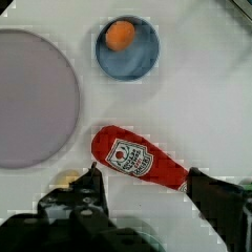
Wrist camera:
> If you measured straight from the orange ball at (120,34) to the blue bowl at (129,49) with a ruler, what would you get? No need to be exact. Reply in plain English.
roughly 0.03 metres
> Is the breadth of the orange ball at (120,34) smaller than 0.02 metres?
no
